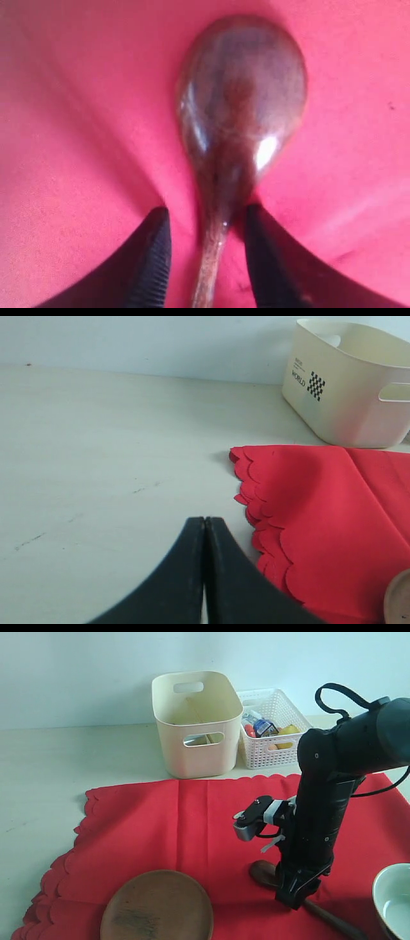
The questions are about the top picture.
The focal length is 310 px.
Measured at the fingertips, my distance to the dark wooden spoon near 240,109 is 5 cm.
